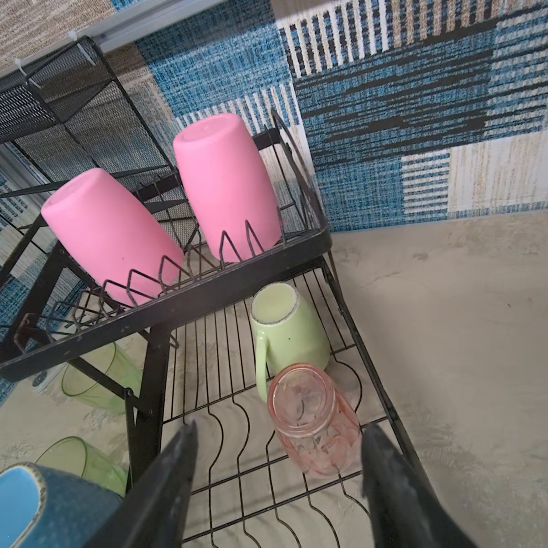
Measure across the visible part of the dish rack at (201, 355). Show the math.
Real size: about 25.5 cm
Edge pixels: (0, 375), (329, 250)
Size in pixels = sqrt((329 - 0)^2 + (375 - 250)^2) = 352 px
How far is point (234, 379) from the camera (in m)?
0.44
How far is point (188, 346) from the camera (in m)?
0.51
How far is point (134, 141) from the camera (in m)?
0.58
